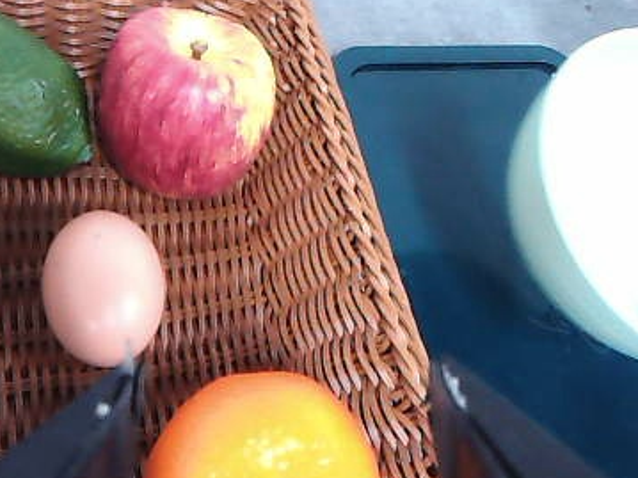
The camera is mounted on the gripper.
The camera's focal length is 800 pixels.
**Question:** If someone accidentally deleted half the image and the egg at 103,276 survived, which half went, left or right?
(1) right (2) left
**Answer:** 1

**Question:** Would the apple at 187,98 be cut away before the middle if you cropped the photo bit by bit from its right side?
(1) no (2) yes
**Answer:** 1

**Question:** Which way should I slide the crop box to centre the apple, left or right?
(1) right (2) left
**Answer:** 2

